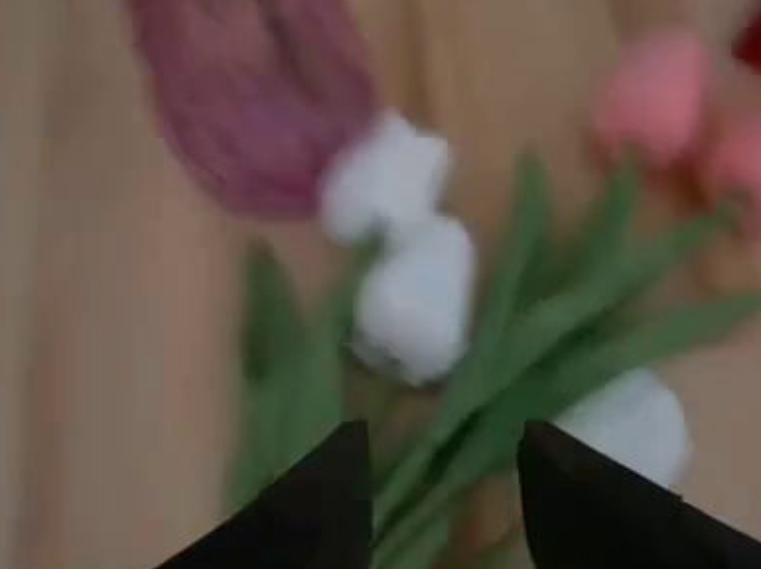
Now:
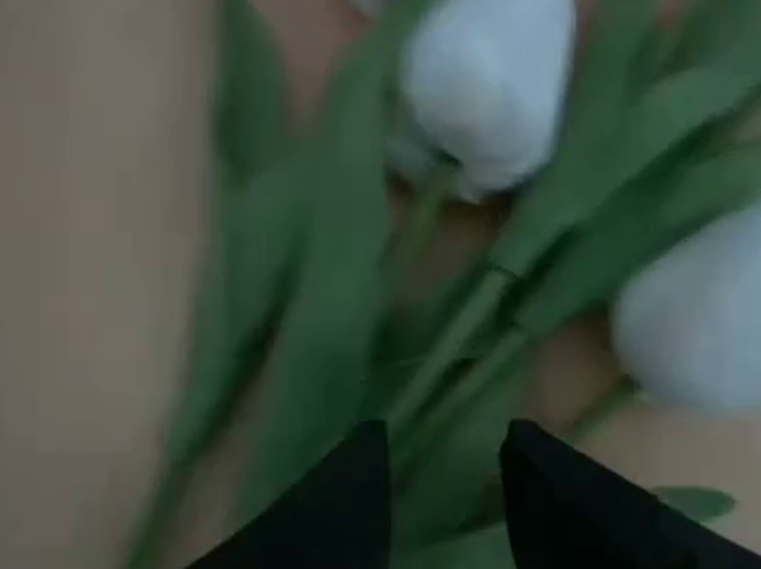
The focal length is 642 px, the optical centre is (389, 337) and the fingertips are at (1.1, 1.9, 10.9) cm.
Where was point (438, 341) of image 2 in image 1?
[388, 486]
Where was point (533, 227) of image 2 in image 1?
[450, 410]
